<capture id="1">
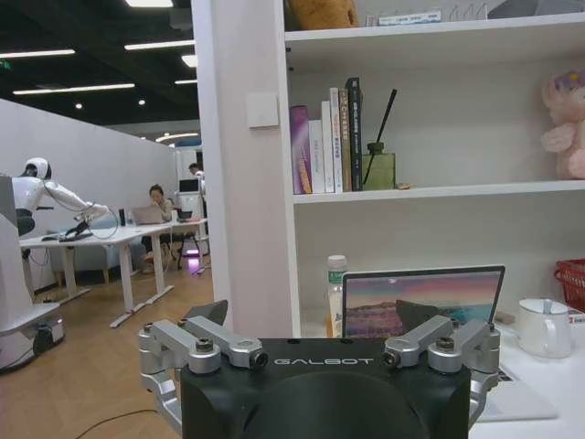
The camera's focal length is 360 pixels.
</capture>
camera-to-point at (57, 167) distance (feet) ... 13.6
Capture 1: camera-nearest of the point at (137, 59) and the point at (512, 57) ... point at (512, 57)
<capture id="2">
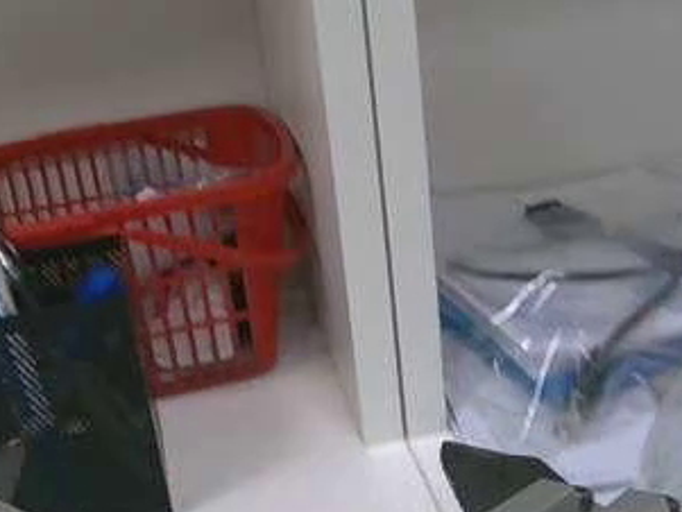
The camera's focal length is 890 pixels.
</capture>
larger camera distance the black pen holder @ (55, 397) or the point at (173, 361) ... point at (173, 361)
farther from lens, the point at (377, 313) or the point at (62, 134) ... point at (62, 134)
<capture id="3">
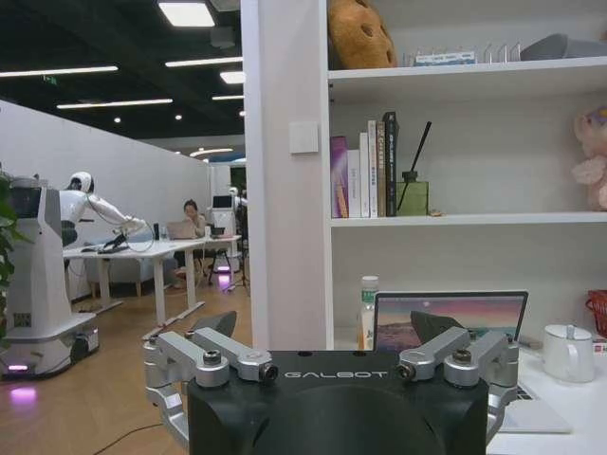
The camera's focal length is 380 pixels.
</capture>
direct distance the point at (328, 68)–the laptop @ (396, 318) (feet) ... 2.1
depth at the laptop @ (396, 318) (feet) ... 2.5
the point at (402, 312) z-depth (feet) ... 2.5
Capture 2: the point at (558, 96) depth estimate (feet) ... 2.1
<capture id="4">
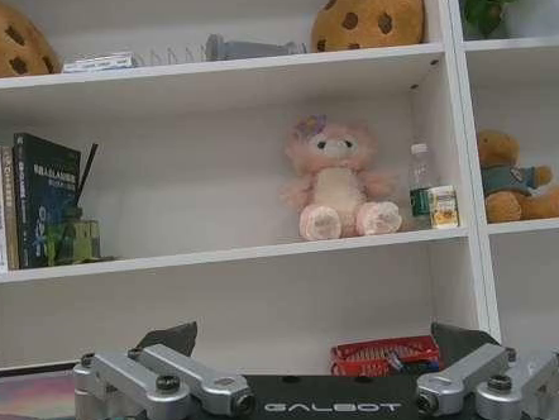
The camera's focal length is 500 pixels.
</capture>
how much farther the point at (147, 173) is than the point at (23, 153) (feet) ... 0.6
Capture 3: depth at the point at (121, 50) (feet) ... 15.6
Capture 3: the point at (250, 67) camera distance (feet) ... 3.7
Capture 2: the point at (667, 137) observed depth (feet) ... 2.2
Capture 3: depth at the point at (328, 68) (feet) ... 3.1
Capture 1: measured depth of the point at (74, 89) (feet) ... 18.1
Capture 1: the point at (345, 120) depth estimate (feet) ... 2.7
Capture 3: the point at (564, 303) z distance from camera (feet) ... 3.6
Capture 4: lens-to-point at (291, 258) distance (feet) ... 3.7
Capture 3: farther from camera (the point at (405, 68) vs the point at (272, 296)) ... point at (272, 296)
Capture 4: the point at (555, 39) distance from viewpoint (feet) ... 3.1
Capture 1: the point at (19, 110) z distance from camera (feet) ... 12.3
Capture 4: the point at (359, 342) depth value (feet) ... 3.6
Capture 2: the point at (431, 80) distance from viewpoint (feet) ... 2.0
